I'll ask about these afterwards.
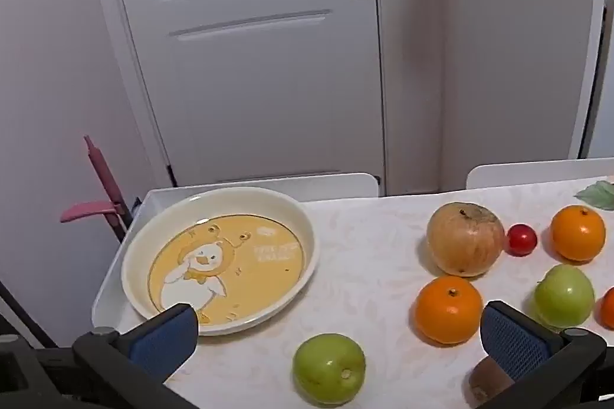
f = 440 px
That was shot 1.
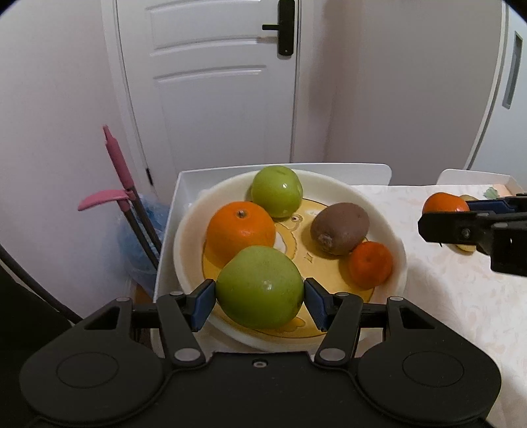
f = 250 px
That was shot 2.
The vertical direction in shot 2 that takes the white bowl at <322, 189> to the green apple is down.
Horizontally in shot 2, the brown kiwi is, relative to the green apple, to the right.
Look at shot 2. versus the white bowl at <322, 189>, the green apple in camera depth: closer
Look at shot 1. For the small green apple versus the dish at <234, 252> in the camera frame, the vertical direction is down.
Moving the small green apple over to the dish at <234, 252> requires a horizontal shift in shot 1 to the left.
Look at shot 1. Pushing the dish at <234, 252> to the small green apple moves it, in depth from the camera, closer
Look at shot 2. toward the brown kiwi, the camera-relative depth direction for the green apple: farther
